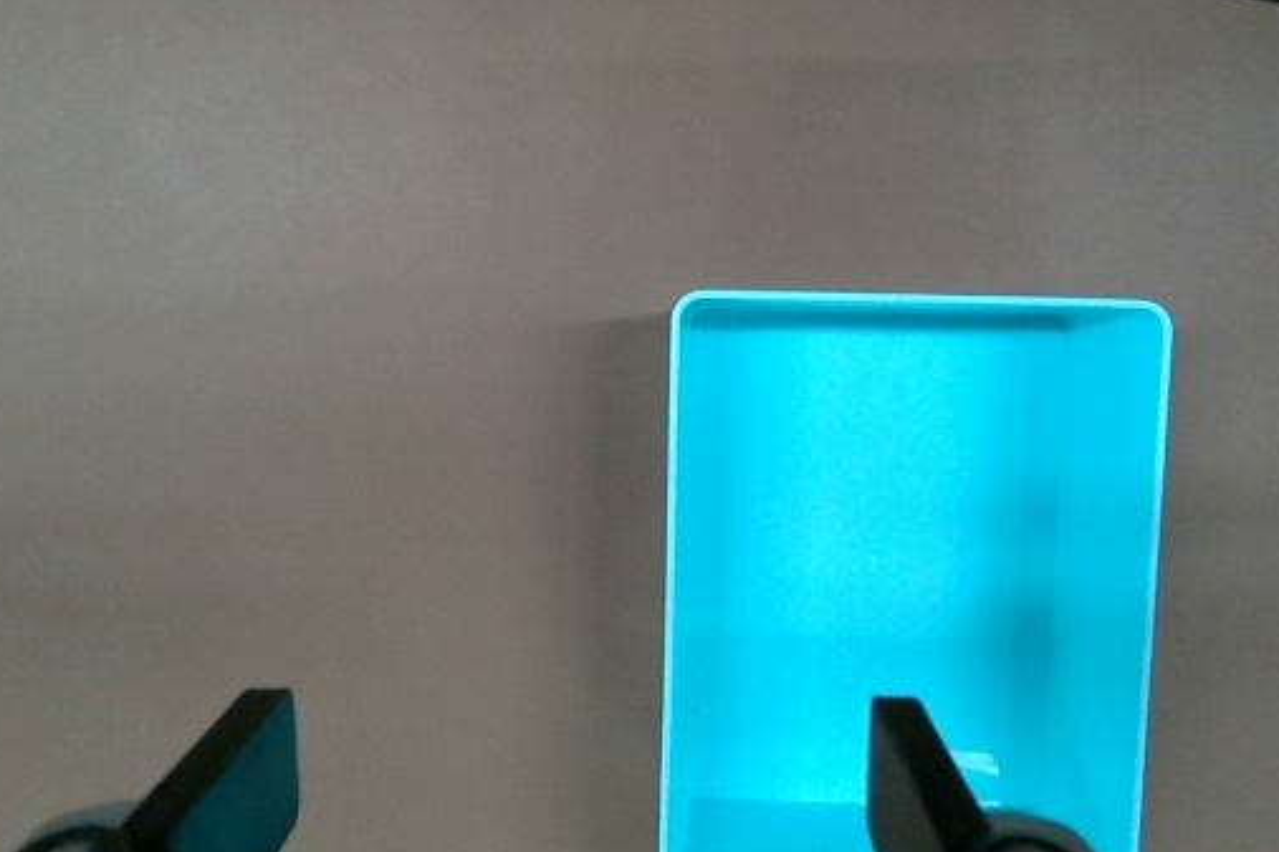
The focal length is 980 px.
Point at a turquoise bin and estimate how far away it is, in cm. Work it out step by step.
Pixel: (916, 479)
Edge pixels: (668, 603), (1150, 615)
Span in the image = sqrt((1150 - 668)**2 + (615 - 603)**2) = 482 px
Actual span ~ 26.4 cm
Depth = focal length * actual span / span in the image = 980 * 26.4 / 482 = 53.7 cm
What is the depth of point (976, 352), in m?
0.571
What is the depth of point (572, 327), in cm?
57.7
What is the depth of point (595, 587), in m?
0.586
